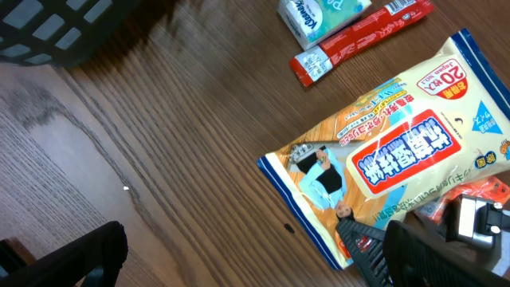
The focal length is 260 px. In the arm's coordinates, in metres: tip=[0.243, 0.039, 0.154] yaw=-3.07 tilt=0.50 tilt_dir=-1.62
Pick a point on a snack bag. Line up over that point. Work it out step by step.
Snack bag: at (415, 142)
Going straight down, the gripper lands at: (243, 183)
Offset right in the picture ≈ 0.149 m
Offset up in the picture ≈ 0.042 m
Picture right, in the arm's axes = (cos(yaw), sin(yaw)) = (cos(-3.07), sin(-3.07)) = (-0.997, -0.072)
Picture up, in the arm's axes = (-sin(yaw), cos(yaw)) = (0.072, -0.997)
Move = offset right × picture right + offset up × picture up = 0.149 × (-0.997, -0.072) + 0.042 × (0.072, -0.997) = (-0.146, -0.053) m
Target = tip + move = (0.243, 0.039) + (-0.146, -0.053) = (0.097, -0.014) m
Distance to move = √((-0.146)² + (-0.053)²) = 0.155 m
Lined up to begin with (within 0.02 m)? 0.155 ≥ 0.02, so no
